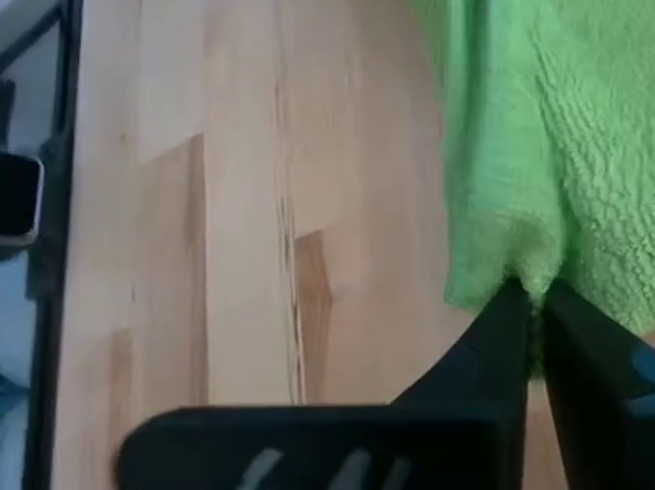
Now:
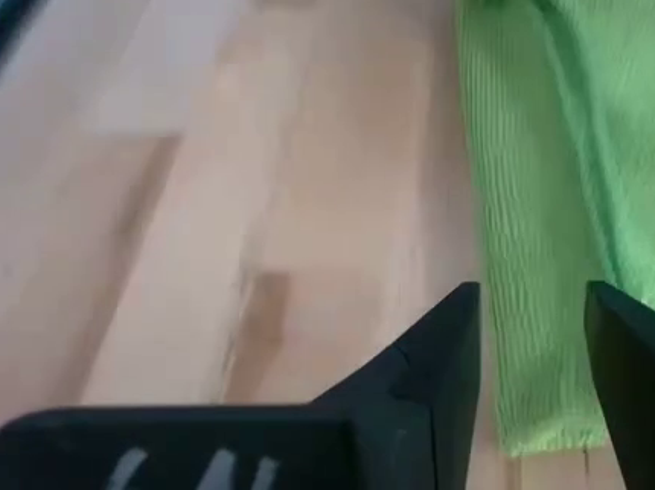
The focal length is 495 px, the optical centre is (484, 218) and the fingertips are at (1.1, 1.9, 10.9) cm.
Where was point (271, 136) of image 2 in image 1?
[269, 100]
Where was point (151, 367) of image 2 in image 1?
[244, 350]
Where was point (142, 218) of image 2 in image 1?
[199, 224]
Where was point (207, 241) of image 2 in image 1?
[250, 223]
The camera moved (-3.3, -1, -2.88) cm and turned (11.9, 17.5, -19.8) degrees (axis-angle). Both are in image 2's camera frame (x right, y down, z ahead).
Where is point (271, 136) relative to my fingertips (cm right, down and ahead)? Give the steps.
Match in image 1: (269, 100)
Lens distortion: small
Corrected for the turn = (269, 100) rotated by (-11.9, -17.5, 19.8) degrees = (121, 89)
Shift in x = 121 - 271 = -150 px
Pixels from centre = 121 - 484 = -363 px
Depth = (focal length * move right - pixels from centre * move ahead) / shift = (495 * (-3.3) - (-363) * (-2.88)) / (-150) = (-1633.5 - 1045.44) / (-150) = -2678.94 / (-150) = 17.9 cm
Right of the camera = (x - centre x) * depth / focal length = (271 - 484) * 17.9 / 495 = -7.7 cm
Down from the camera = (y - centre y) * depth / focal length = (136 - 218) * 17.9 / 495 = -3.0 cm
From the fingertips = (right, down, depth) - fingertips = (-7.7, -3.0, 17.9) - (1.1, 1.9, 10.9) = (-8.8, -4.9, 7.0) cm
Between the fingers? no
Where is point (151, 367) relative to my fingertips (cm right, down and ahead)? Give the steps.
Match in image 1: (244, 350)
Lens distortion: small
Corrected for the turn = (244, 350) rotated by (-11.9, -17.5, 19.8) degrees = (-78, 363)
Shift in x = -78 - 151 = -229 px
Pixels from centre = -78 - 484 = -562 px
Depth = (focal length * move right - pixels from centre * move ahead) / shift = (495 * (-3.3) - (-562) * (-2.88)) / (-229) = (-1633.5 - 1618.56) / (-229) = -3252.06 / (-229) = 14.2 cm
Right of the camera = (x - centre x) * depth / focal length = (151 - 484) * 14.2 / 495 = -9.6 cm
Down from the camera = (y - centre y) * depth / focal length = (367 - 218) * 14.2 / 495 = 4.3 cm
From the fingertips = (right, down, depth) - fingertips = (-9.6, 4.3, 14.2) - (1.1, 1.9, 10.9) = (-10.7, 2.4, 3.3) cm
Between the fingers? no
